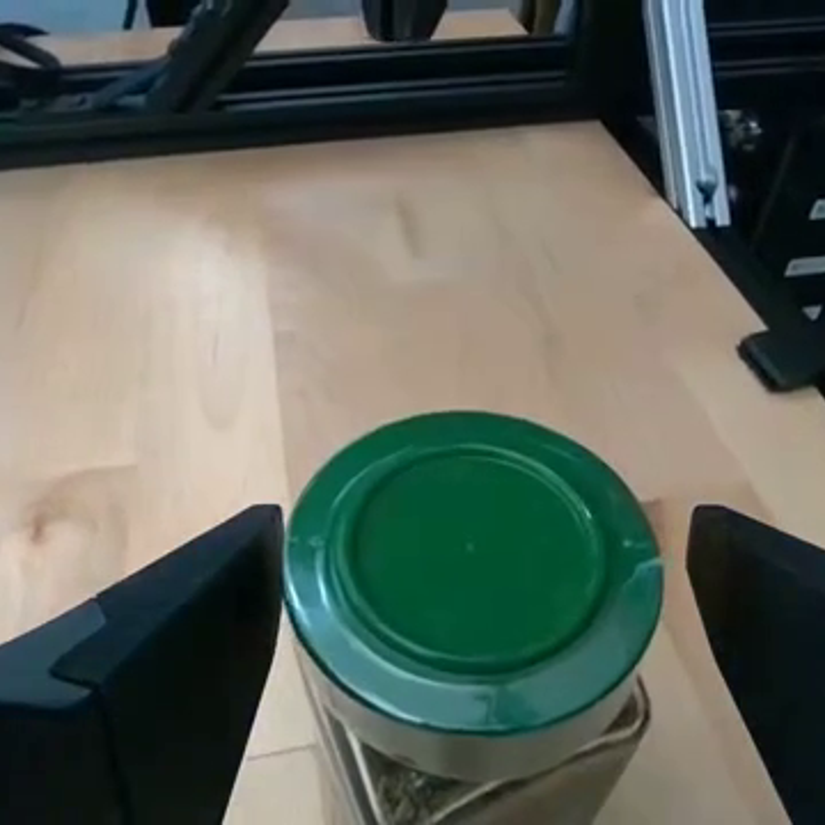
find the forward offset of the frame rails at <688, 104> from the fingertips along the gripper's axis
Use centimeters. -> 26.7 centimeters.
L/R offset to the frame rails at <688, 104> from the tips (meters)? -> Right 0.111 meters.
